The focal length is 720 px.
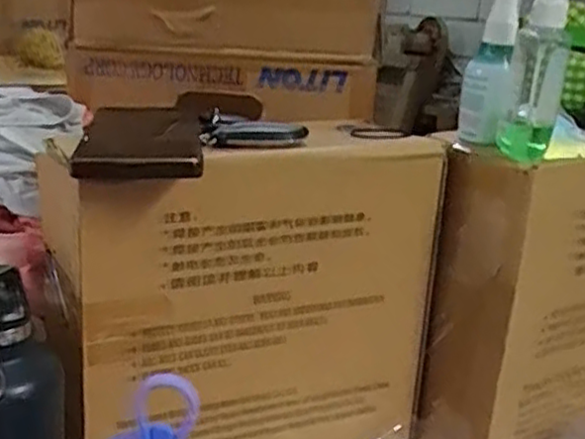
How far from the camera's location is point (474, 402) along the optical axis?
58.7 cm

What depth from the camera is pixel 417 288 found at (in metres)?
0.578

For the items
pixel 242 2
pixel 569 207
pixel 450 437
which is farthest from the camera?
pixel 242 2

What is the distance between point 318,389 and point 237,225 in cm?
16.0

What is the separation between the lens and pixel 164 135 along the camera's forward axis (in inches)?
29.02

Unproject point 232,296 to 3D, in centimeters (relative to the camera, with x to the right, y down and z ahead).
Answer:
(-4.3, 5.4, 50.8)

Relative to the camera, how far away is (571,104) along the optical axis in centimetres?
62.6

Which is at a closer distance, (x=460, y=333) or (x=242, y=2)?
(x=460, y=333)

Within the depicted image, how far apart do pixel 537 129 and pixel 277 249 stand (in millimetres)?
209

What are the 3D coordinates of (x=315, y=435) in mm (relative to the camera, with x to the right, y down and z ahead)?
(17, 170, 576)

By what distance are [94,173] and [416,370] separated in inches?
12.75

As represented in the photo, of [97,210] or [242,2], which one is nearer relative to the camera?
[97,210]

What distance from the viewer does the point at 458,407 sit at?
60.2cm

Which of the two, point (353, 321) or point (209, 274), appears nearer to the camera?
point (209, 274)

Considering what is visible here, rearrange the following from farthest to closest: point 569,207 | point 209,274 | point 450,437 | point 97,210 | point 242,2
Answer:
point 242,2 → point 450,437 → point 569,207 → point 209,274 → point 97,210

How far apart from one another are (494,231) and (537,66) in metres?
0.122

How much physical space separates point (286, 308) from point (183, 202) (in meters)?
0.123

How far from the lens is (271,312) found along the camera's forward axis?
529 millimetres

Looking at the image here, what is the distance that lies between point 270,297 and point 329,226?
0.066 m

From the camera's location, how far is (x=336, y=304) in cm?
55.0

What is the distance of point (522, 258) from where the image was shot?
0.533 metres

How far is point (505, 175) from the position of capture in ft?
1.743

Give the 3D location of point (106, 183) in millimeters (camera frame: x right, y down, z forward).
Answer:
(-112, -21, 428)
